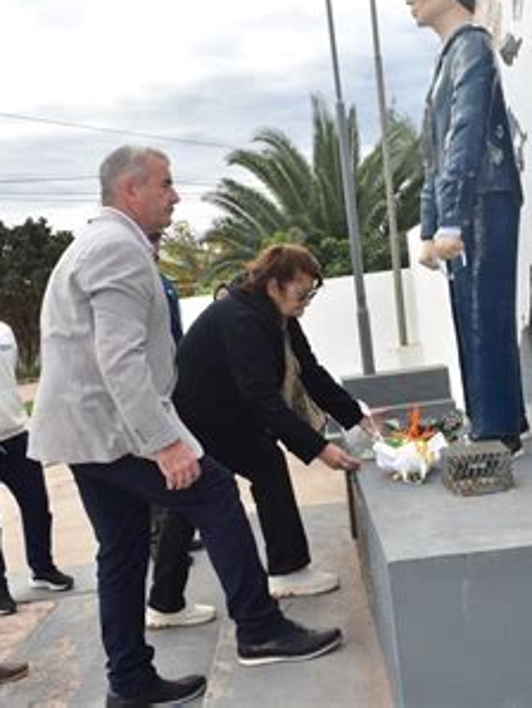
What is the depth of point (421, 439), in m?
2.951
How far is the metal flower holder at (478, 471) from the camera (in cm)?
264.3
